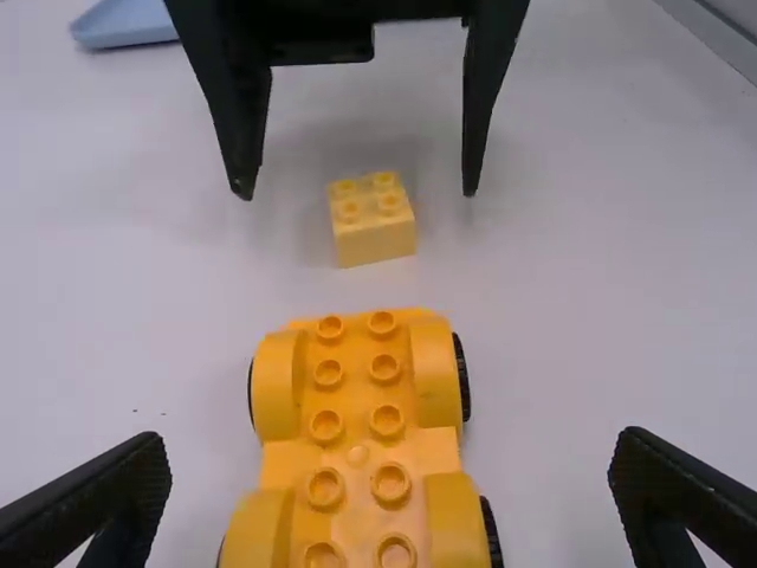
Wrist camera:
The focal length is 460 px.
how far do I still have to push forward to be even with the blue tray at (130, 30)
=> 369 millimetres
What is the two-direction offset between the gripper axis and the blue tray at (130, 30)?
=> 216 millimetres to the left; 98 millimetres up
